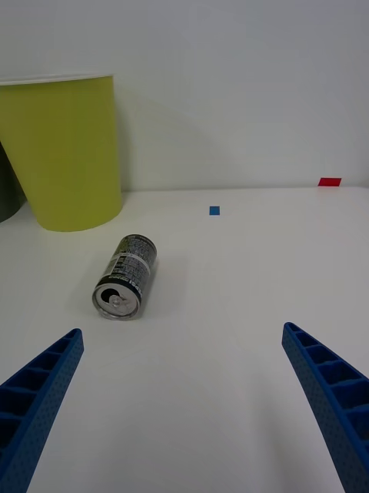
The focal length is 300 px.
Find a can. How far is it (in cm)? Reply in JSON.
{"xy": [121, 290], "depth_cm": 31.8}
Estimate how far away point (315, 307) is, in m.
0.343
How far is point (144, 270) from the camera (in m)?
0.354
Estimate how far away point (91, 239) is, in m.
0.494
